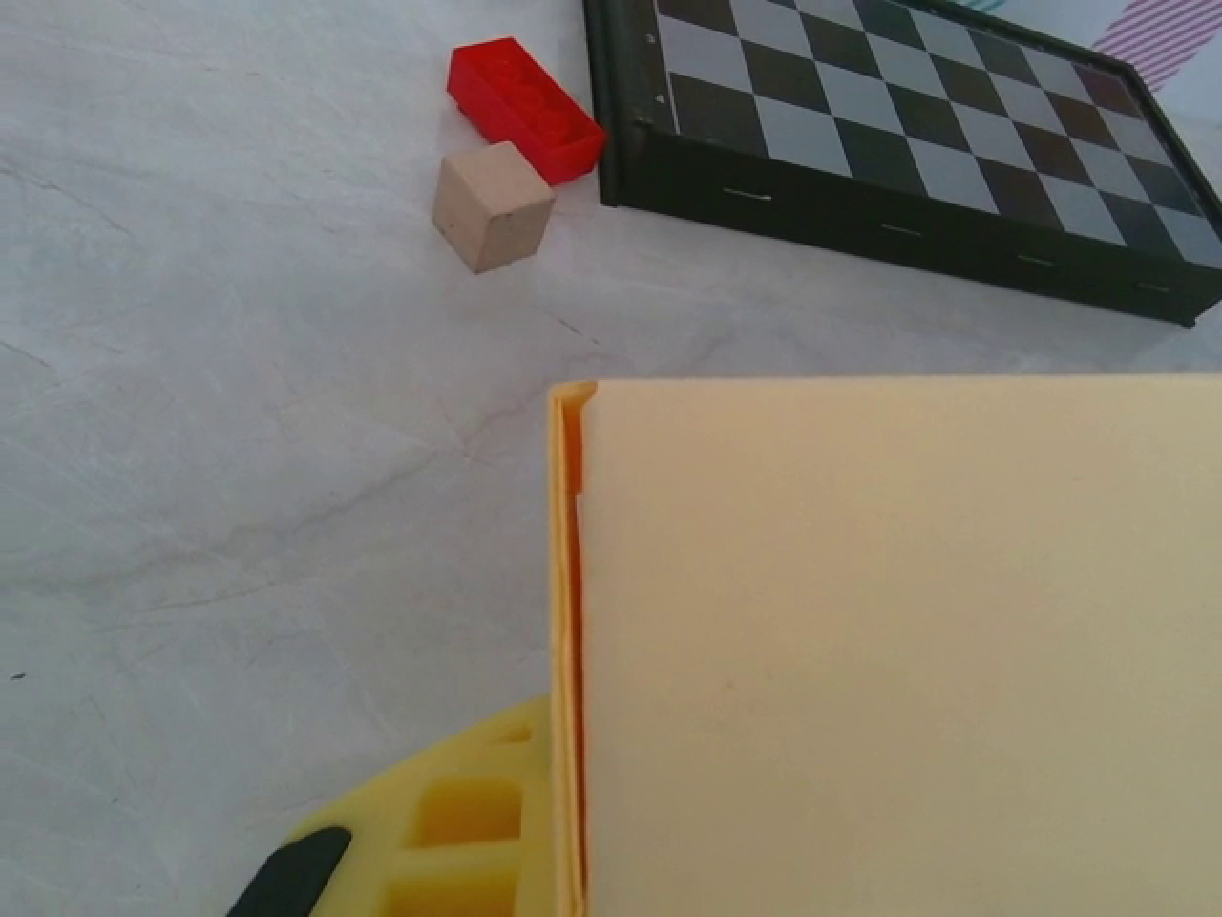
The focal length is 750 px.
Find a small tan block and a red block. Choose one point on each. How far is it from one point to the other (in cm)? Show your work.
Small tan block: pixel (493, 201), depth ≈ 25.5 cm
Red block: pixel (503, 90), depth ≈ 29.9 cm
Offset in the image plane ≈ 6.0 cm
Depth offset = 29.9 - 25.5 = 4.4 cm
Total distance = √(offset in the image plane² + depth offset²) = √(6.0² + 4.4²) = 7.4 cm
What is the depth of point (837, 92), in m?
0.343
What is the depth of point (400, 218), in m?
0.278
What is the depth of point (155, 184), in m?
0.251
